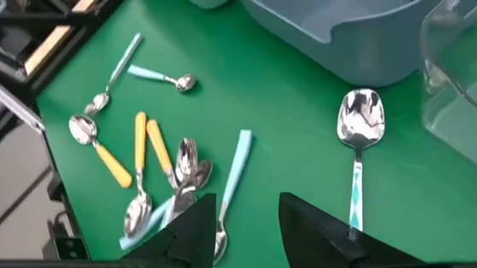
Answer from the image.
Explaining to a person looking back at the camera: is the teal diamond-patterned handle at column 357, row 205 on their left or right relative to the light-blue handle at column 244, row 141?
left
Suppose the picture is drawn on a screen starting at its top row. Which shows up first, the light-blue handle at column 244, row 141 or the teal diamond-patterned handle at column 357, row 205?
the light-blue handle
With a barrier placed midway between the teal diamond-patterned handle at column 357, row 205 and the light-blue handle at column 244, row 141, which side of it in the image, right or left, would the arm reach to grab the teal diamond-patterned handle at column 357, row 205?
right
